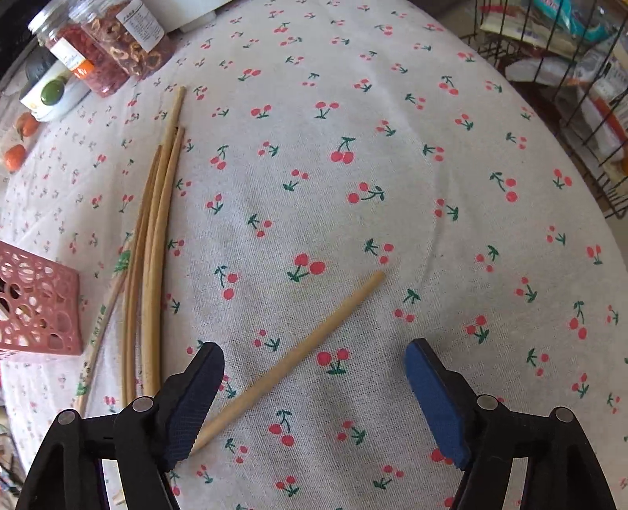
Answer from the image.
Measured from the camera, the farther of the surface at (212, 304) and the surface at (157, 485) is the surface at (212, 304).
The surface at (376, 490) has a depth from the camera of 10.2 cm.
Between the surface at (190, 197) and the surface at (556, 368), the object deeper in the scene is the surface at (190, 197).
